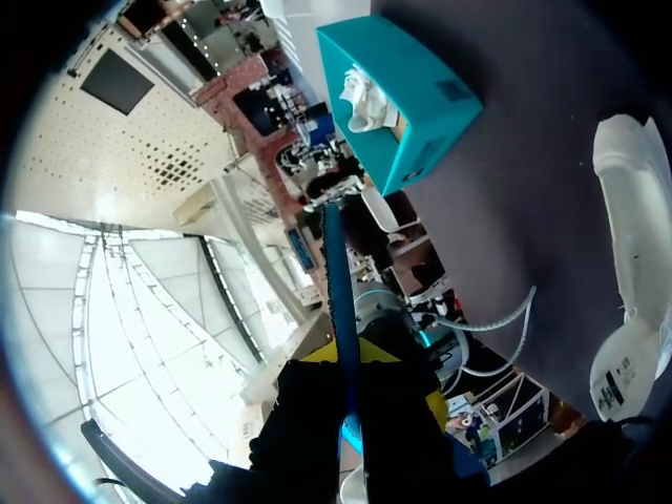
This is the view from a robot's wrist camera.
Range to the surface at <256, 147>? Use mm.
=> About 5526 mm.
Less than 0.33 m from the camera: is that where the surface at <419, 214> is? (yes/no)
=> No.
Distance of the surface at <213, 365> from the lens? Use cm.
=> About 535.2 cm.
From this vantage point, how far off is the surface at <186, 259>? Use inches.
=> About 230.4 in.
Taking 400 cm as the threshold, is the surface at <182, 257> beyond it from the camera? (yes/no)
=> Yes.
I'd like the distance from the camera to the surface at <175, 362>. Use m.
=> About 4.322 m.
